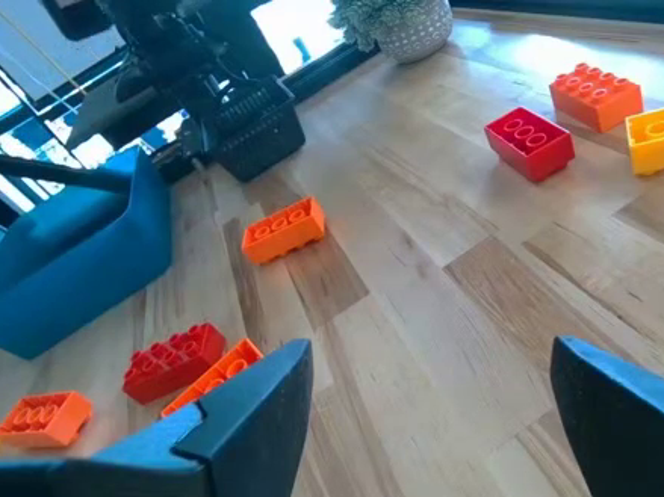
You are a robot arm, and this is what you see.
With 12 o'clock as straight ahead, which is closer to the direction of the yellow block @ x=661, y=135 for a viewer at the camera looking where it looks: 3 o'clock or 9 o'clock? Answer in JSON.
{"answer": "3 o'clock"}
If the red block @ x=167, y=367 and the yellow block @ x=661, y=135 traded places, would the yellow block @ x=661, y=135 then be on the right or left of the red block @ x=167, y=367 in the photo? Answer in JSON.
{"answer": "left"}
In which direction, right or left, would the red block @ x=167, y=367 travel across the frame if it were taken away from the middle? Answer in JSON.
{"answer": "left"}
